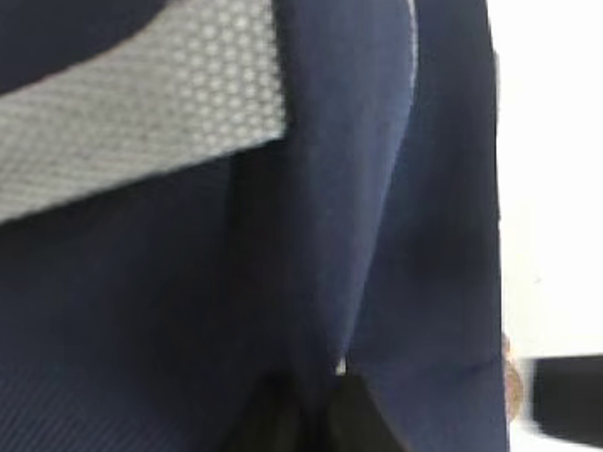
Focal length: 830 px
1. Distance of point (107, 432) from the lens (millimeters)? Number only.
127
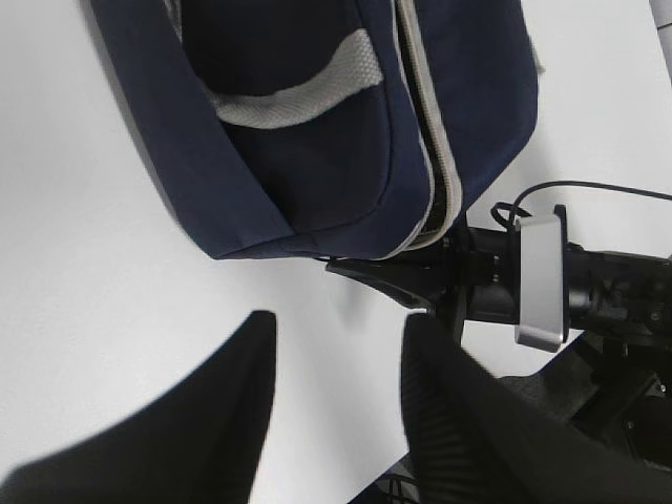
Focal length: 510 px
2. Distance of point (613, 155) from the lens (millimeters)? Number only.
603
